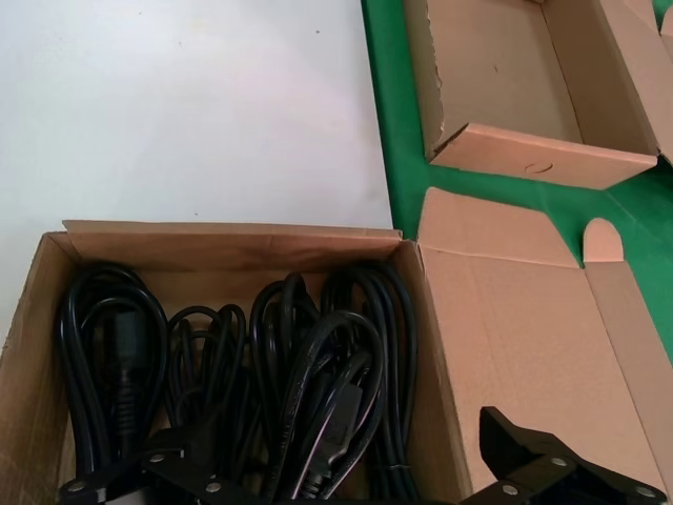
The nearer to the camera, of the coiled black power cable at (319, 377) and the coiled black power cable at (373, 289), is the coiled black power cable at (319, 377).
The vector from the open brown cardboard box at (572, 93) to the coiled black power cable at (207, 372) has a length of 417 mm.
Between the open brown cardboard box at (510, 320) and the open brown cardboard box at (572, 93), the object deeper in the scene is the open brown cardboard box at (572, 93).
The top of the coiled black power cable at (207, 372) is 24 mm above the work surface.
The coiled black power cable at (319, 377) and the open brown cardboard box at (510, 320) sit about 155 mm from each other.
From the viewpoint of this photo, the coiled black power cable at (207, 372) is 214 mm away.
